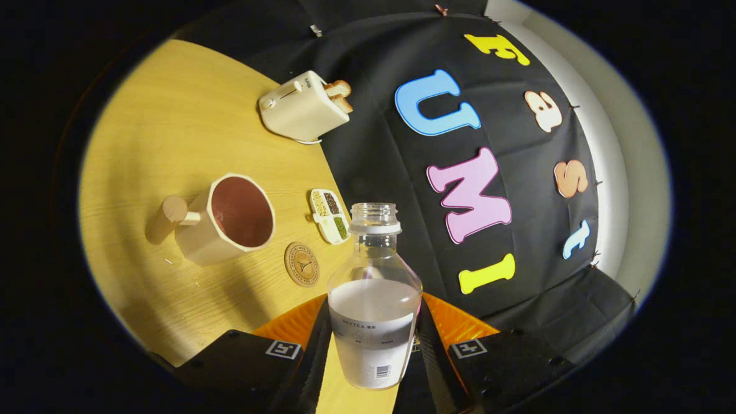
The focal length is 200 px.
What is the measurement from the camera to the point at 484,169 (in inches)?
27.36

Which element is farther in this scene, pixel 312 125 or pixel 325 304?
pixel 312 125

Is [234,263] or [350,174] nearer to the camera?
[234,263]

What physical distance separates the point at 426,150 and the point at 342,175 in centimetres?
34.1

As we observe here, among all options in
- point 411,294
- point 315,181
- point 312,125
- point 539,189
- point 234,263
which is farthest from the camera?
point 539,189

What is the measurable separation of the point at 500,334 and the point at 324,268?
1.204ft

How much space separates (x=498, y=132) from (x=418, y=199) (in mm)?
479

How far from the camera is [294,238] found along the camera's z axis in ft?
1.158

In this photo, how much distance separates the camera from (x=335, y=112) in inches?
18.10

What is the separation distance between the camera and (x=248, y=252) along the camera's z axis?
0.133 m

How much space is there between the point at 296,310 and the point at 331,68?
101.3 cm

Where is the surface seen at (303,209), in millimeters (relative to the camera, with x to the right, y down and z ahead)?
(-144, 5, 435)

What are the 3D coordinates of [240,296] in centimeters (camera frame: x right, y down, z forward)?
(-15.1, 11.9, 18.3)

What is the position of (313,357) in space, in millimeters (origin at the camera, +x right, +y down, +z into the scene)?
(-26, 76, 64)

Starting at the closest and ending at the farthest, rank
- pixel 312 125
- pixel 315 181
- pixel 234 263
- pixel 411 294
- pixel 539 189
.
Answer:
pixel 411 294 → pixel 234 263 → pixel 312 125 → pixel 315 181 → pixel 539 189

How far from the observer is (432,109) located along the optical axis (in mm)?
687

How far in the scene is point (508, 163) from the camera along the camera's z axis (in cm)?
67.2

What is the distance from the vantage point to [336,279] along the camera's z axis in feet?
0.378

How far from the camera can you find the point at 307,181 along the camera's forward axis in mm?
518

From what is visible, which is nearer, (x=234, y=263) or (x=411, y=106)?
(x=234, y=263)

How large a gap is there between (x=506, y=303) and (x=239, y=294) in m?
1.156

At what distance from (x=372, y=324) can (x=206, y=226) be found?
13.7 cm

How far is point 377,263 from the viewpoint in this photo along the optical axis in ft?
0.367
